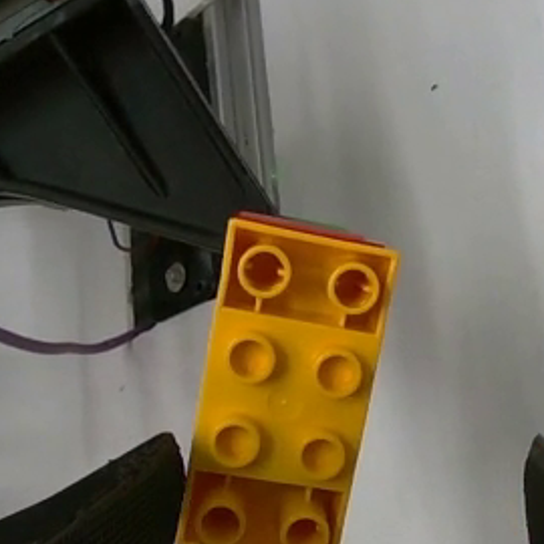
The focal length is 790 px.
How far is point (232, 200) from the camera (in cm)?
22.3
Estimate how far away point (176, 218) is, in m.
0.222
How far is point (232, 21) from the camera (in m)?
0.508
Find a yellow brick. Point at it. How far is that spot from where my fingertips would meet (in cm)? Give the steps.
Where the fingertips would meet: pixel (351, 454), depth ≈ 14.9 cm
Yellow brick: pixel (285, 385), depth ≈ 14.5 cm
Ahead = object depth − fingertip depth = 14.5 − 14.9 = -0.4 cm
Right of the fingertips ≈ -1.2 cm
Down from the fingertips ≈ -1.3 cm
Straight-line distance = √(ahead² + right² + down²) = √((-0.4)² + (-1.2)² + (-1.3)²) = 1.8 cm
